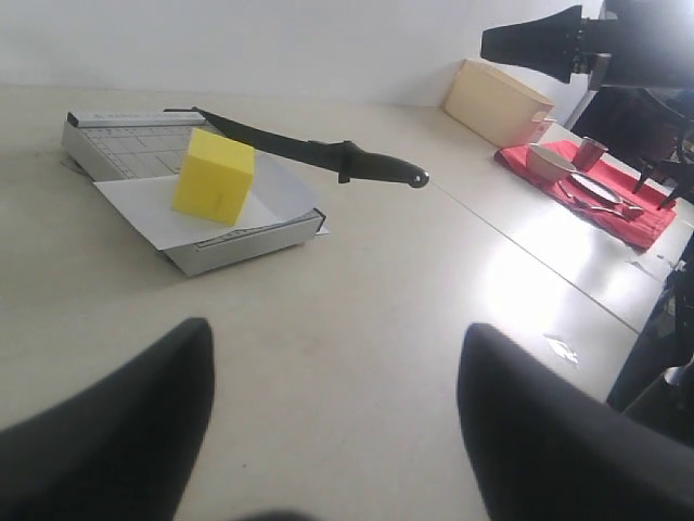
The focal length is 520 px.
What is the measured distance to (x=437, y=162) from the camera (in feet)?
3.418

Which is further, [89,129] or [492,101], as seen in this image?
[492,101]

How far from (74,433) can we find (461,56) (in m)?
1.416

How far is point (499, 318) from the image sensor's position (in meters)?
0.646

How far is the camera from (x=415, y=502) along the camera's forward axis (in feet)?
1.261

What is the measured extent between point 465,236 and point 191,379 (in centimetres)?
74.0

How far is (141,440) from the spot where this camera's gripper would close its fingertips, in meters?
0.052

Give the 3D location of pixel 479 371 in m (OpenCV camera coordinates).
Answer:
(0.029, 0.027, 0.107)

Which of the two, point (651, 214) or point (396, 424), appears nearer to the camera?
point (396, 424)

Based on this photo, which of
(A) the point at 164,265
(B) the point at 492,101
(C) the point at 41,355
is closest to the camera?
(C) the point at 41,355

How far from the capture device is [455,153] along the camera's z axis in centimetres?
114.4

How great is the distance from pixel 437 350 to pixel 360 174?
0.201m

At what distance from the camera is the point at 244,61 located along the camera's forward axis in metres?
0.850

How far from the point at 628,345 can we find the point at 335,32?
2.302 feet

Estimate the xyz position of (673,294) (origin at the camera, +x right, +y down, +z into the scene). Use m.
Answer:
(0.617, 0.106, 0.973)

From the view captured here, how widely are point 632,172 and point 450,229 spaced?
1.229 metres

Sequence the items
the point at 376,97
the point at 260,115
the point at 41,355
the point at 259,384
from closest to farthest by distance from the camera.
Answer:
the point at 41,355 → the point at 259,384 → the point at 260,115 → the point at 376,97

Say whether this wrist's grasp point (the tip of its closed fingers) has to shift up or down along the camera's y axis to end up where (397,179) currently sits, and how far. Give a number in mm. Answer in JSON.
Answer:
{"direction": "up", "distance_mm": 86}

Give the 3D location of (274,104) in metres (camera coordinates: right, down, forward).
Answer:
(-0.114, -0.234, 0.925)

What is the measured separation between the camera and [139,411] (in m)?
0.077

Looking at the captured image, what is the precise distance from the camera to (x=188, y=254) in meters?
0.459

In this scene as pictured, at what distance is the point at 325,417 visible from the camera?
0.412 meters

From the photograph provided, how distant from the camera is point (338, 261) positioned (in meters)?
0.601

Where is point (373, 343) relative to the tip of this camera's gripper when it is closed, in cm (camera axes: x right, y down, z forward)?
(3.4, 7.5, 38.7)

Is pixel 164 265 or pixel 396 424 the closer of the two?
pixel 396 424

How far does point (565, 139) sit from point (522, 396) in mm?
1853

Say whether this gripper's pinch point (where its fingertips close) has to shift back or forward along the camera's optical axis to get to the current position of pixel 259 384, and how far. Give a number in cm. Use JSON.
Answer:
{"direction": "forward", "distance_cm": 29.0}
